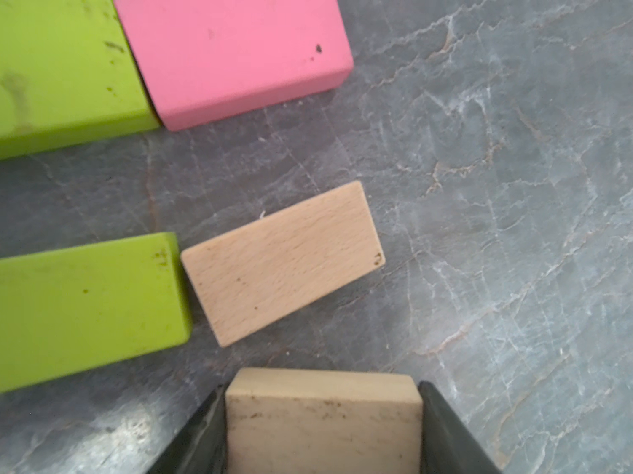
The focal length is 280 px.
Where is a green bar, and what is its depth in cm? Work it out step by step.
Location: (19, 321)
Endpoints: (31, 254), (54, 377)
Size in the image = √((54 - 31)² + (377 - 254)²) = 125 px
True size ≈ 2.9 cm
Depth = focal length · true size / size in the image = 280 · 2.9 / 125 = 6.5 cm
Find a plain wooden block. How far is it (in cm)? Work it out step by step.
Location: (272, 265)
Endpoints: (199, 300), (374, 228)
Size in the image = √((374 - 199)² + (300 - 228)²) = 189 px
True size ≈ 5.8 cm
Depth = focal length · true size / size in the image = 280 · 5.8 / 189 = 8.6 cm
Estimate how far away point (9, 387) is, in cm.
6.9
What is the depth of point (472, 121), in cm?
12.4
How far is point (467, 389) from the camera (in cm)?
13.3
